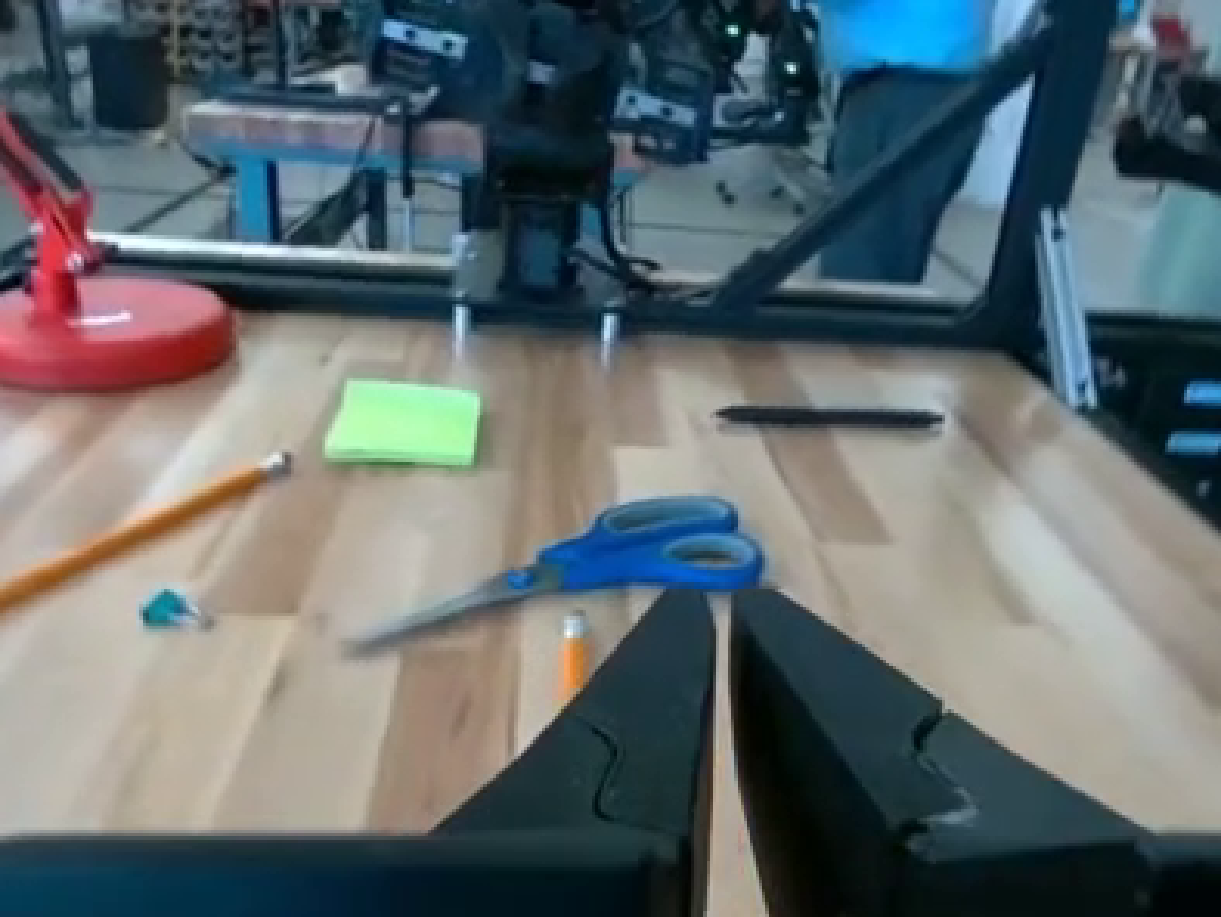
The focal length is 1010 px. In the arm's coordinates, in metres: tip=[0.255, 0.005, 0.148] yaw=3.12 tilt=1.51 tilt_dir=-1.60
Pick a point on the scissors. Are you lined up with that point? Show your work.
Scissors: at (661, 543)
Spot straight below the gripper: below the picture
Gap right in the picture: about 0.011 m
Gap up in the picture: about 0.302 m
Picture right, in the arm's axes = (cos(yaw), sin(yaw)) = (cos(3.12), sin(3.12)) = (-1.000, 0.022)
Picture up, in the arm's axes = (-sin(yaw), cos(yaw)) = (-0.022, -1.000)
Move = gap right * picture right + gap up * picture up = 0.011 * (-1.000, 0.022) + 0.302 * (-0.022, -1.000) = (-0.018, -0.302) m
Target = tip + move = (0.255, 0.005) + (-0.018, -0.302) = (0.237, -0.297) m
Distance to move = sqrt((-0.018)^2 + (-0.302)^2) = 0.303 m
Lined up (within 0.02 m)? 0.303 >= 0.02, so no
